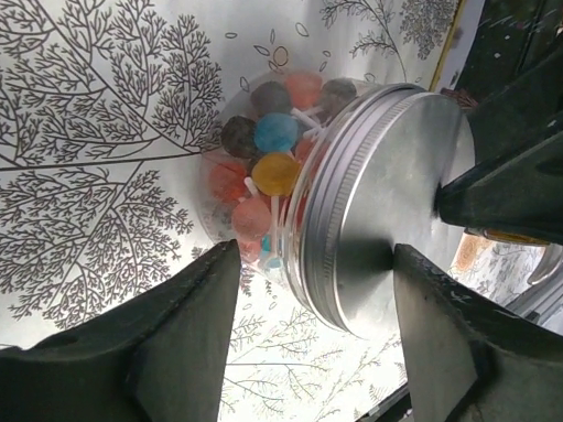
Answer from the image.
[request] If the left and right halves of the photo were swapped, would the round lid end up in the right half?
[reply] no
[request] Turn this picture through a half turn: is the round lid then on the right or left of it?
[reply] left
